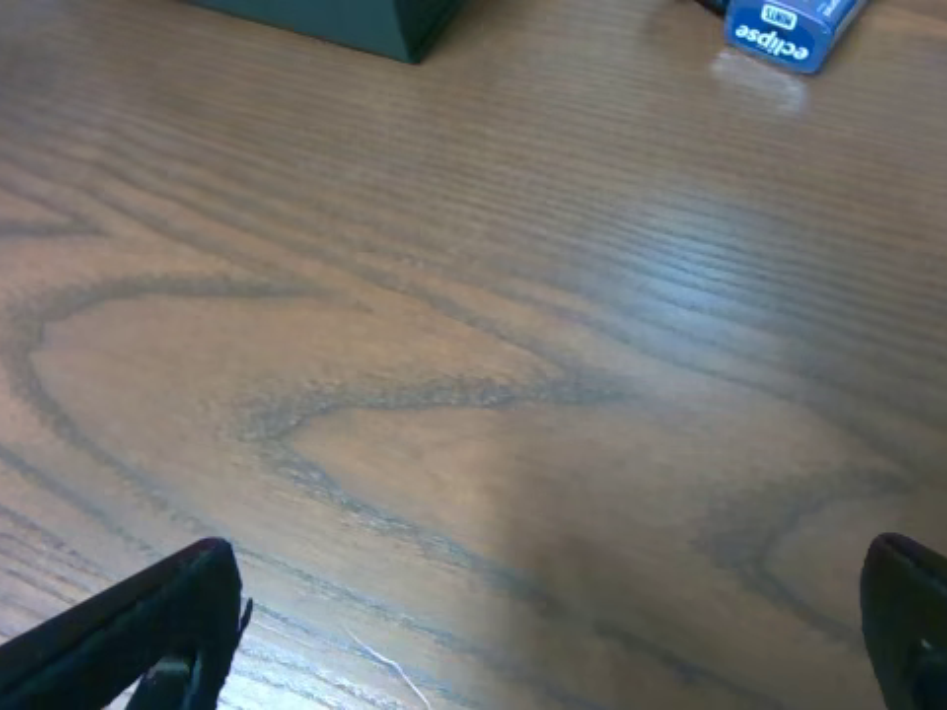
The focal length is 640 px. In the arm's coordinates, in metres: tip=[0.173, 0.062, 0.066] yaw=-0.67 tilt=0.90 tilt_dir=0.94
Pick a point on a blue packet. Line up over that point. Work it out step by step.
Blue packet: at (786, 30)
Where the gripper would land: (554, 626)
Error right in the picture ≈ 0.086 m
Error up in the picture ≈ 0.199 m
Picture right, in the arm's axes = (cos(yaw), sin(yaw)) = (cos(-0.67), sin(-0.67)) = (0.784, -0.621)
Picture up, in the arm's axes = (-sin(yaw), cos(yaw)) = (0.621, 0.784)
Move = error right × picture right + error up × picture up = 0.086 × (0.784, -0.621) + 0.199 × (0.621, 0.784) = (0.191, 0.103) m
Target = tip + move = (0.173, 0.062) + (0.191, 0.103) = (0.364, 0.165) m
Distance to move = √(0.191² + 0.103²) = 0.217 m
Lined up to begin with (within 0.02 m)? 0.217 ≥ 0.02, so no
